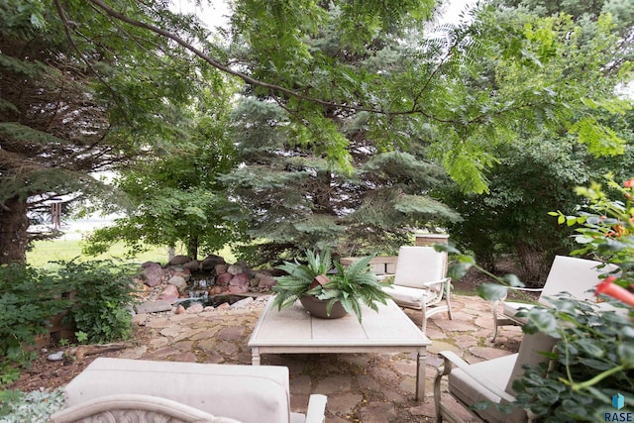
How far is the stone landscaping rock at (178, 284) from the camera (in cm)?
573.4
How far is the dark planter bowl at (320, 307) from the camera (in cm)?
249.8
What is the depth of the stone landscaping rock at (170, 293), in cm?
534.4
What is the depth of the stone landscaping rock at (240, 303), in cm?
472.3
